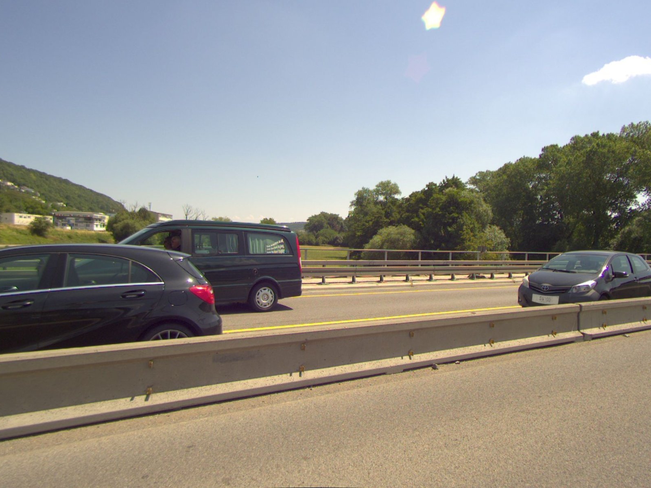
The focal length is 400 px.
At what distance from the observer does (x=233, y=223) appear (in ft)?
28.7

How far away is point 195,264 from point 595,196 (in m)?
92.6

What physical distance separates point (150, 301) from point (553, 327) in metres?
6.11

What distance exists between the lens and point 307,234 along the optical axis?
9.64 m

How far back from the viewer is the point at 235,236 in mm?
10281

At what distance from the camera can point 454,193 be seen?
242ft

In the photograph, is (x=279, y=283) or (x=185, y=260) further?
(x=279, y=283)

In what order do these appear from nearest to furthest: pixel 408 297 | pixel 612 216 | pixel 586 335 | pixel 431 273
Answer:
pixel 586 335 < pixel 408 297 < pixel 431 273 < pixel 612 216

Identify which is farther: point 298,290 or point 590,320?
point 298,290

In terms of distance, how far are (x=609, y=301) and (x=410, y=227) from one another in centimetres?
6771

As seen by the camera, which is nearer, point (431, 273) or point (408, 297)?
point (408, 297)

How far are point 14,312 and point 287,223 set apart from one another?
20.0ft

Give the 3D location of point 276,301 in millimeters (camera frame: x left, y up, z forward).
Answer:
(1098, -1260, 9031)

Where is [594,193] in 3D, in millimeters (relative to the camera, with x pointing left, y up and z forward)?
(-52462, 9433, 79085)

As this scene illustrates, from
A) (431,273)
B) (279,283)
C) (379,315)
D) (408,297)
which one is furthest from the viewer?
(431,273)

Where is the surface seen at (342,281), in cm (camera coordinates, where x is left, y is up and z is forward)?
(-61, -131, 1461)

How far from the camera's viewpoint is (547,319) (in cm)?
651

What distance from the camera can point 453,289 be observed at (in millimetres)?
13553

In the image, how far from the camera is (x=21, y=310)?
353 centimetres

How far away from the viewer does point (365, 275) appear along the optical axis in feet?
54.8

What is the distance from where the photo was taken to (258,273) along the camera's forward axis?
8.77 metres

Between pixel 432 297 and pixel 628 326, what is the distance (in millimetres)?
4554

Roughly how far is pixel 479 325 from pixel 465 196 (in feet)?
230
